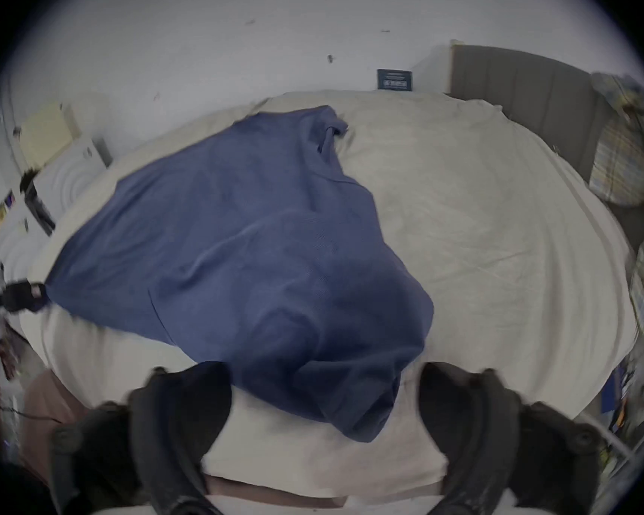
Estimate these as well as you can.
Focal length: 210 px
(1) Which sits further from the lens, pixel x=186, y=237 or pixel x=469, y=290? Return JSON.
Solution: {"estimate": "pixel x=186, y=237"}
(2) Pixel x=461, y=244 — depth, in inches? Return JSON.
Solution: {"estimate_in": 6.8}
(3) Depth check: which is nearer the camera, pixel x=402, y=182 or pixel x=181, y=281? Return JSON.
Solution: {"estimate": "pixel x=181, y=281"}
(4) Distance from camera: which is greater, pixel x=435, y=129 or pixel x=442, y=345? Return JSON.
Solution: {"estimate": "pixel x=435, y=129"}
